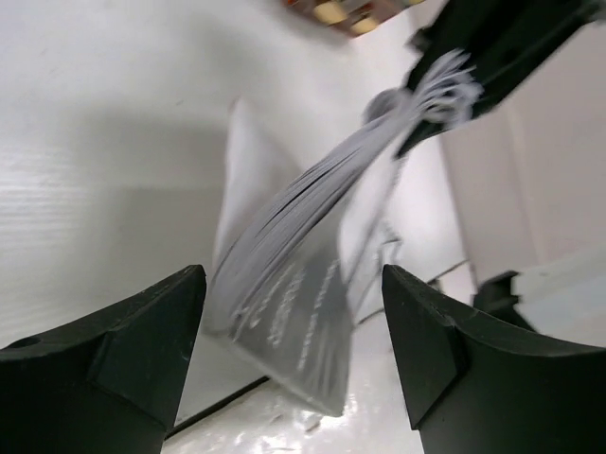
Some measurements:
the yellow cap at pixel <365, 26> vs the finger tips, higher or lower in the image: higher
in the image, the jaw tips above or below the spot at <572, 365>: above
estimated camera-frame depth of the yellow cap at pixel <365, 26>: 484 mm
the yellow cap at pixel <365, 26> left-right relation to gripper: right
